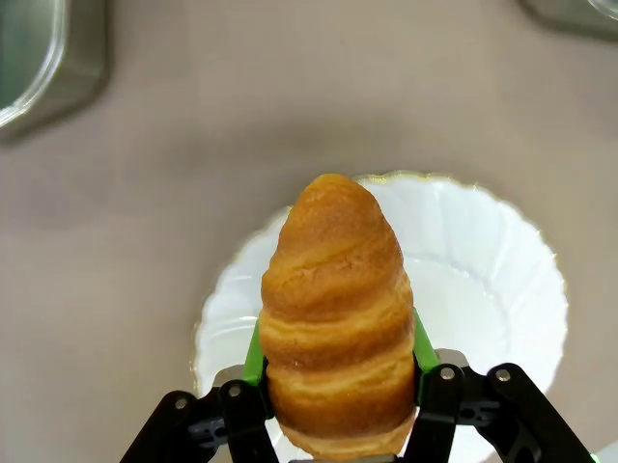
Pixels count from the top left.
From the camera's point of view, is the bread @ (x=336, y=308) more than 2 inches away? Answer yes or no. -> Yes
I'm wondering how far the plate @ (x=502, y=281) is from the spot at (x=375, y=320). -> 4.3 inches
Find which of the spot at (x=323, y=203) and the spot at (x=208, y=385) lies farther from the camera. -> The spot at (x=208, y=385)
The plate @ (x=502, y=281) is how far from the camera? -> 6.6 inches
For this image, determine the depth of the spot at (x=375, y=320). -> 3.9 inches
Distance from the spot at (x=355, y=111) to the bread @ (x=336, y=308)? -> 3.9 inches
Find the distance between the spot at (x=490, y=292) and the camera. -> 6.7 inches
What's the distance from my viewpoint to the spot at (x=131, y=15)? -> 5.6 inches
